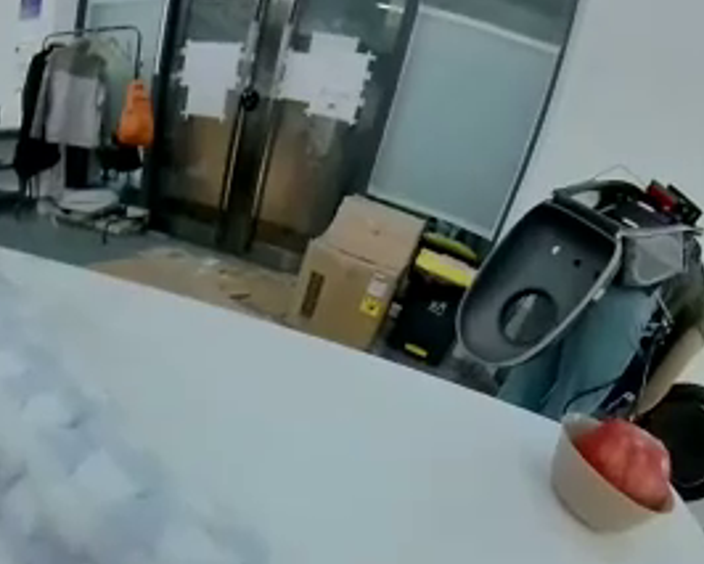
Input: distance camera point [456, 358]
Roughly is fine. Spell it out.
Output: two hundred fifty-eight centimetres
Input: i need the depth for point [154, 197]
Roughly is fine. Spell it out.
Output: three hundred seventeen centimetres
Input: Is point [281, 538] nearer the camera than point [27, 247] is?
Output: yes
Input: If you stretched a string from point [154, 197] straight to point [281, 538], how long would it be? Roughly is fine. Spell it out.
Output: three hundred fifty centimetres
Input: Give me the depth of point [46, 244]. Roughly is fine. Spell it out.
Output: two hundred forty-two centimetres
Input: Can you tell how far point [379, 165] is from the camera? Roughly is fine. Spell it out.
Output: two hundred eighty-seven centimetres
Input: What's the as-the-crow-flies distance from point [117, 255] to point [379, 165]? Roughly is fine. Spell it out.
Output: one hundred ninety-one centimetres
Input: Is distance camera to point [117, 255] smaller than 600 centimetres?
Output: yes
